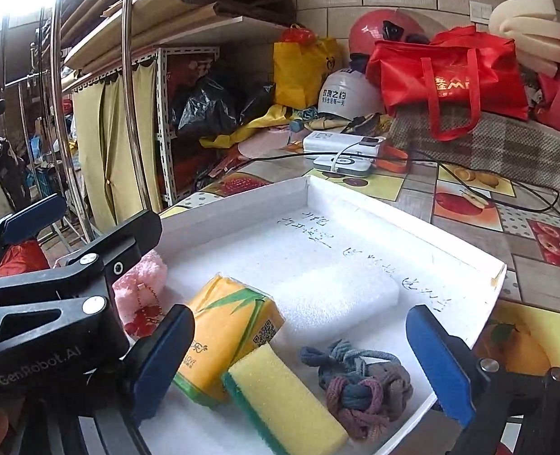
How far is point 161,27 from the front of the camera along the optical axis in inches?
25.06

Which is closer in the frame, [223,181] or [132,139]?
[223,181]

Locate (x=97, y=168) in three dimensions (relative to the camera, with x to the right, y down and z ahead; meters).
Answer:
(-1.005, -0.319, 1.274)

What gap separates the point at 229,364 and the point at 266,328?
0.031m

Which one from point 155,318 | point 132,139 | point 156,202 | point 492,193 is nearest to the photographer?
point 155,318

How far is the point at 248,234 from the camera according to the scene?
30.0 cm

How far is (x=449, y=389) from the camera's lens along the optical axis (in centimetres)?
6.5

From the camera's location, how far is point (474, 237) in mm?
275

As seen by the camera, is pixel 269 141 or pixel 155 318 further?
pixel 269 141

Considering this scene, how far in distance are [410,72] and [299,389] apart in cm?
68.0

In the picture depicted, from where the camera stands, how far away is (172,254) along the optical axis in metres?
0.269

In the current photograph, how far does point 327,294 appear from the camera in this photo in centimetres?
18.8

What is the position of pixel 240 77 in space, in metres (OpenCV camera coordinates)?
(-0.182, -0.663, 1.101)

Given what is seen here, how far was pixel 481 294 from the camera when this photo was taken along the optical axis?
0.186 metres

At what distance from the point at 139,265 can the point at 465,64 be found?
27.86 inches

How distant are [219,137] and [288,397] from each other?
40.53 inches

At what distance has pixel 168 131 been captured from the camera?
0.922m

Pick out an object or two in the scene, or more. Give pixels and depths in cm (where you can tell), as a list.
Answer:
- yellow-green sponge [287, 405]: 9.9 cm
- white foam block [339, 294]: 18.8 cm
- yellow tissue pack [226, 325]: 14.3 cm
- pink plush toy [143, 285]: 18.7 cm
- white foam tray [392, 230]: 25.9 cm
- knotted rope [362, 389]
